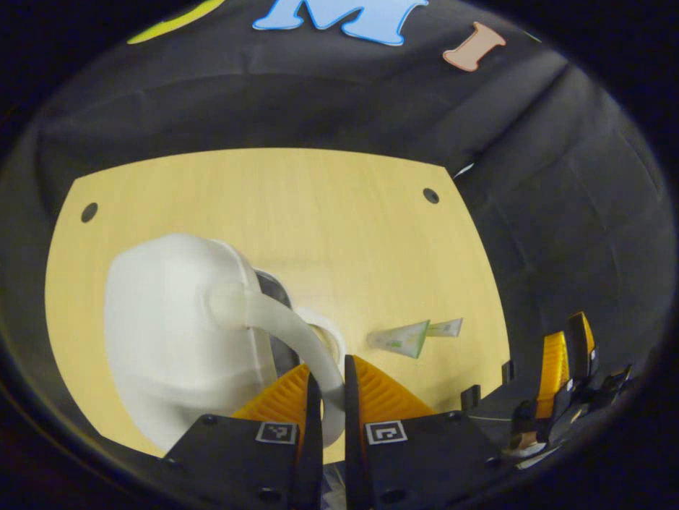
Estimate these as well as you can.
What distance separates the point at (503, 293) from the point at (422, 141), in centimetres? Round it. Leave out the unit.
94
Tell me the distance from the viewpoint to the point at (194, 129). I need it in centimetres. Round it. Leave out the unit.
56
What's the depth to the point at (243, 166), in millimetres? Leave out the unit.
497
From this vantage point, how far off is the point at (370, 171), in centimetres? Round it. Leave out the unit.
63
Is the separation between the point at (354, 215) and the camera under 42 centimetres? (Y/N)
N.
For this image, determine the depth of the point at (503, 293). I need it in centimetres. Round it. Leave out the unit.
98
